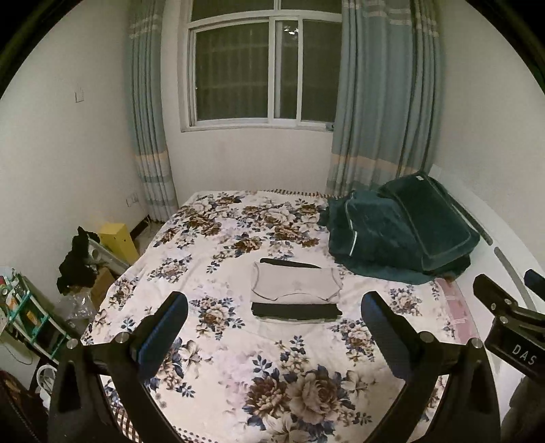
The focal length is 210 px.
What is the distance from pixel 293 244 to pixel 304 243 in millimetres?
54

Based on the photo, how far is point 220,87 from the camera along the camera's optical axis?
57.56 inches

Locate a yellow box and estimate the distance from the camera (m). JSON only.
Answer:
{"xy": [118, 240], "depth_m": 1.299}

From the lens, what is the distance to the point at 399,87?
3.328 feet

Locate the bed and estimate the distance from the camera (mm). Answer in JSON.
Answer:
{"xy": [218, 375], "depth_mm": 511}

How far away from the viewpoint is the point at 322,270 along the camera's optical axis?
29.29 inches

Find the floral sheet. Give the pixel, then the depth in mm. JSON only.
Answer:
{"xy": [238, 218], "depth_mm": 1225}

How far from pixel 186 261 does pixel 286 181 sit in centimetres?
102.6

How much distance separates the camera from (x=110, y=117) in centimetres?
117.9

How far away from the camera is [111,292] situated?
76.4 cm

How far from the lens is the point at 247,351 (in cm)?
59.6

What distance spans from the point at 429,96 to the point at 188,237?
6.223 ft

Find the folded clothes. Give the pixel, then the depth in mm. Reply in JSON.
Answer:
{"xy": [295, 292], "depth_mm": 663}

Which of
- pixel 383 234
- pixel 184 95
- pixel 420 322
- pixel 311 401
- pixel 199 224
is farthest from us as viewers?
pixel 184 95

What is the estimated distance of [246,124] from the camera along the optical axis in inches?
58.48

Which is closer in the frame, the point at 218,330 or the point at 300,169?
the point at 218,330

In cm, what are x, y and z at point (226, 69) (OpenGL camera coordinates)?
(-38.9, 135.8, -136.6)

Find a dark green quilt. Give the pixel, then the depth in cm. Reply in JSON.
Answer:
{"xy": [402, 235], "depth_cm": 84.9}

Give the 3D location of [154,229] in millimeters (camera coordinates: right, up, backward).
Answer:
(-1210, 2, -1911)

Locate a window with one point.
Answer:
(259, 72)

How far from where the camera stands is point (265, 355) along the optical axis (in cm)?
59.3

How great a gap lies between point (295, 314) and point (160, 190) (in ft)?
5.64

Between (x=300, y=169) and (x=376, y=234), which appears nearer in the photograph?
(x=376, y=234)
